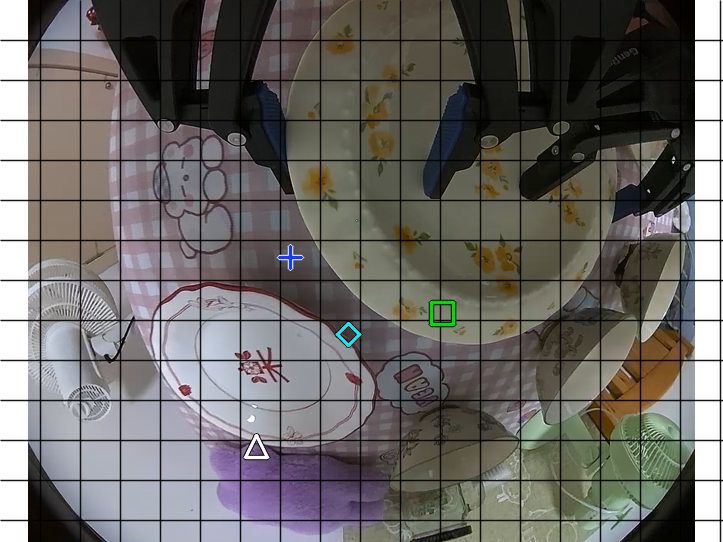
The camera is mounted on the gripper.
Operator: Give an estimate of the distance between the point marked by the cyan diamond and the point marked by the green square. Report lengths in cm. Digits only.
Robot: 8.5
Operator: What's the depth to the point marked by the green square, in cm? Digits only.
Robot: 11.3
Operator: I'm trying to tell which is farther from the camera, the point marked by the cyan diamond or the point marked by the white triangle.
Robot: point marked by the white triangle
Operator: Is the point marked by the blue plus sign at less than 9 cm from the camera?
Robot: nope
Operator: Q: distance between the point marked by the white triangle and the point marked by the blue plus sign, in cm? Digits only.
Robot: 25.4
